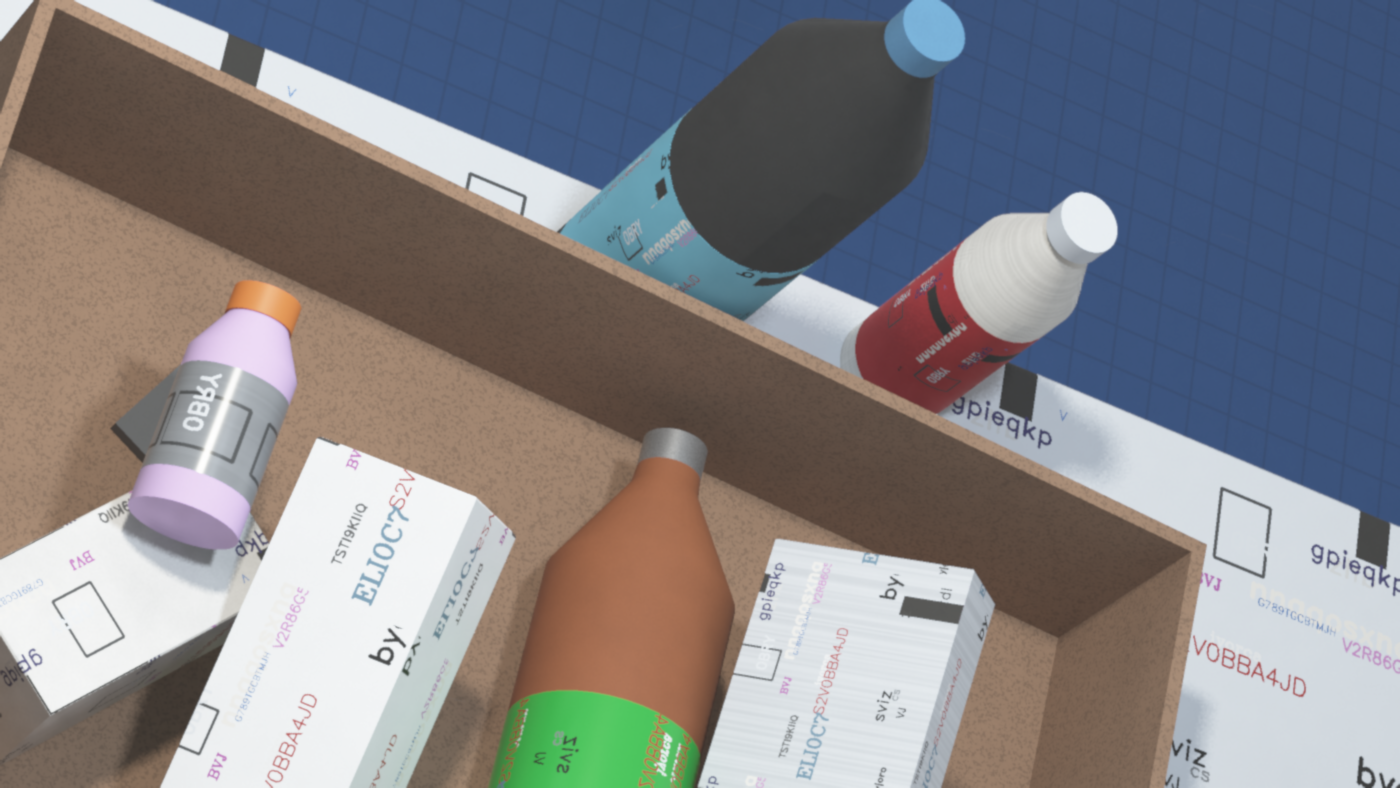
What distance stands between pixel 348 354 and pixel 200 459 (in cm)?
21.6

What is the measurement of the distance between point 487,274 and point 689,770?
0.794 feet

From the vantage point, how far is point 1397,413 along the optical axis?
3795mm

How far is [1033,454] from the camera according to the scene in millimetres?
2411

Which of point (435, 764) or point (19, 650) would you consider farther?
point (435, 764)

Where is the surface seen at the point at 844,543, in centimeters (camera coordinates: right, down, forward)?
(6.9, 7.1, 233.1)

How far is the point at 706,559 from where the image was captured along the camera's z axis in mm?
2187

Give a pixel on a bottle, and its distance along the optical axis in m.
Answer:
(980, 303), 2.276 m

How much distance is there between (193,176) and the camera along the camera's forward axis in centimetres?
218.3

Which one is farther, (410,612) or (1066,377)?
(1066,377)

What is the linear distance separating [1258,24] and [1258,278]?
22.9cm

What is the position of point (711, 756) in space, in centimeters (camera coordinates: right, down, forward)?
(0.5, 15.8, 214.4)

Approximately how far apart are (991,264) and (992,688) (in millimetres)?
212

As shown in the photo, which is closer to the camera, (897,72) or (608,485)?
(897,72)

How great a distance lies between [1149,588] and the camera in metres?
2.301

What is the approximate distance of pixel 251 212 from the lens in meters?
2.198

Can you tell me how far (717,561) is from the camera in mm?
2199

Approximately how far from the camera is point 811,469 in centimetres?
228.5
